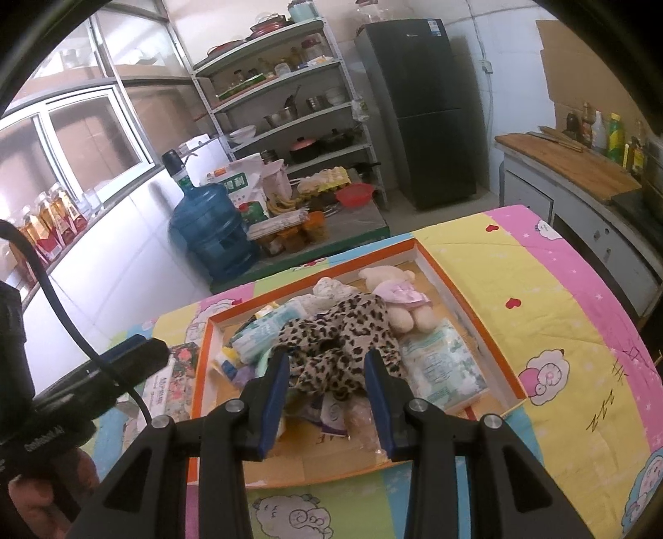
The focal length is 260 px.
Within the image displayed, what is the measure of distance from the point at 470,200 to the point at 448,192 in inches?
9.06

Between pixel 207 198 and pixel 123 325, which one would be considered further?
pixel 207 198

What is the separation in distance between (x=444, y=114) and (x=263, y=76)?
4.257 ft

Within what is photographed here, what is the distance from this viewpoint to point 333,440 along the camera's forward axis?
196 mm

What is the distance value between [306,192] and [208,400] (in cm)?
124.2

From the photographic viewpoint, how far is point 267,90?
4.841 feet

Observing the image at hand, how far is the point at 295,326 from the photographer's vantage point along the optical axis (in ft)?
0.648

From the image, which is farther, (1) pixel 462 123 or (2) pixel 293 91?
(2) pixel 293 91

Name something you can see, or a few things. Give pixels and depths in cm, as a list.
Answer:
- leopard-print cloth [332,332]: 19.1 cm
- box [466,311]: 21.7 cm
- pink dress [398,299]: 21.1 cm

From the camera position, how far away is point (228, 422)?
0.230ft

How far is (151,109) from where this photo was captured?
1043mm

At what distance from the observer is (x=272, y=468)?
0.190 metres

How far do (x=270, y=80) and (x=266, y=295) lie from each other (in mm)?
1781

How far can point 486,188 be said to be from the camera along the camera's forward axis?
1.789 m

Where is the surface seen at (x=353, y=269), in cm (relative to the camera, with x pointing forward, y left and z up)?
(31.9, -3.2, 2.5)

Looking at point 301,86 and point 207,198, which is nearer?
point 207,198

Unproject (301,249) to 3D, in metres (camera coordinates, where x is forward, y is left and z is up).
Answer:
(1.010, 0.110, 0.161)

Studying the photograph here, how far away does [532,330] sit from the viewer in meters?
0.193
